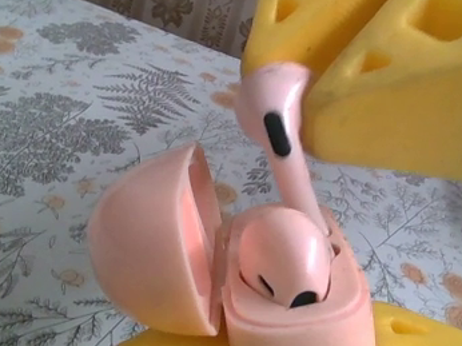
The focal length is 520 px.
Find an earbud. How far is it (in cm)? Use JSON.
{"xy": [285, 261], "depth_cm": 6.8}
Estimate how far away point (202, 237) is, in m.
0.078
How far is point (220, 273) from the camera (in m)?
0.078
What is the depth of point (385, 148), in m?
0.095
